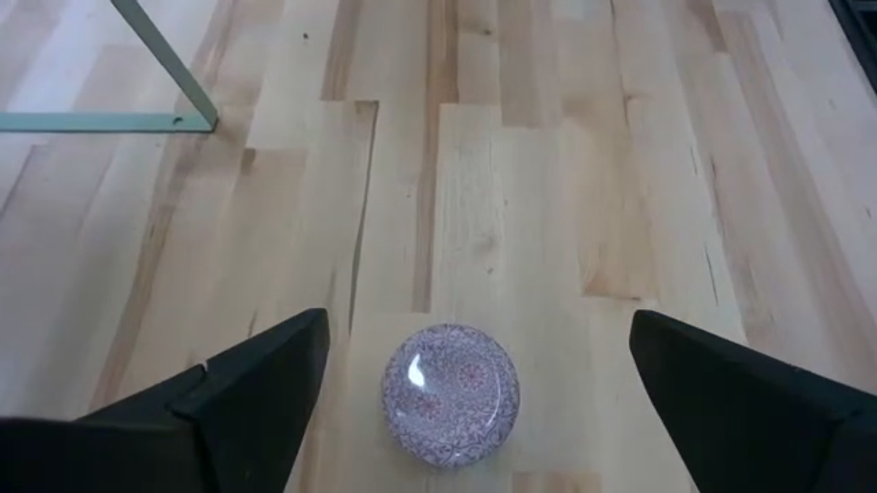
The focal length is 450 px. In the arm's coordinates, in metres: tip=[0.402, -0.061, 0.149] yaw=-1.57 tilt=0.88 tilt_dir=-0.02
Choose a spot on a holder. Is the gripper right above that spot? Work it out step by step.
Holder: pixel (450, 392)
Where the gripper would land: (461, 405)
Gap right in the picture: about -0.005 m
Gap up in the picture: about 0.005 m
Picture right, in the arm's axes = (cos(yaw), sin(yaw)) = (cos(-1.57), sin(-1.57)) = (0.001, -1.000)
Picture up, in the arm's axes = (-sin(yaw), cos(yaw)) = (1.000, 0.001)
Move = gap right * picture right + gap up * picture up = -0.005 * (0.001, -1.000) + 0.005 * (1.000, 0.001) = (0.005, 0.005) m
Goal = tip + move = (0.402, -0.061) + (0.005, 0.005) = (0.407, -0.056) m
Distance to move = sqrt(0.005^2 + 0.005^2) = 0.007 m
Lined up (within 0.02 m)? 0.007 < 0.02, so yes
